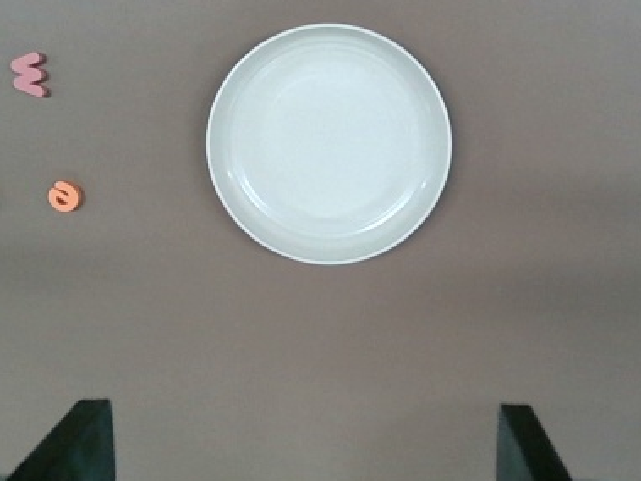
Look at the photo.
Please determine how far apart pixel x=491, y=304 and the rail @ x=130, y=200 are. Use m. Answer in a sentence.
I can't spot any rail.
Could you work out the distance between pixel x=328, y=119 and pixel x=366, y=415 (m)? Answer in a sentence.
The segment joining pixel x=328, y=119 and pixel x=366, y=415 has a length of 0.282 m.
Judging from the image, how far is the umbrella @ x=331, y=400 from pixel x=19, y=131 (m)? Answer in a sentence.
I can't tell, because I don't see any umbrella.
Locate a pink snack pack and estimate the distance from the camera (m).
I'd need a view that shows the pink snack pack, and this one doesn't.
Where in the image can you see the beige plate?
x=330, y=144
